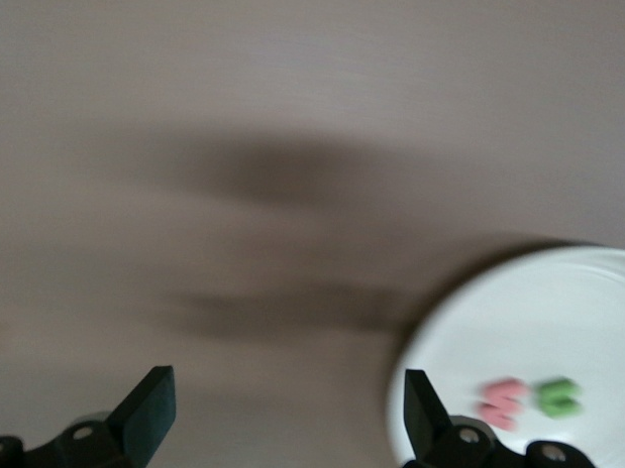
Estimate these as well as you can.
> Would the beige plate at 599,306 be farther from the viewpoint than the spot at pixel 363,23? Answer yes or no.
yes
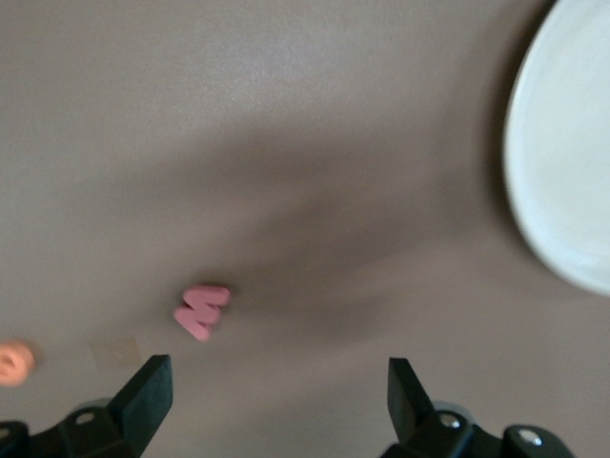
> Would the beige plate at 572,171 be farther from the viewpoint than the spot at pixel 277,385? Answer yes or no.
no
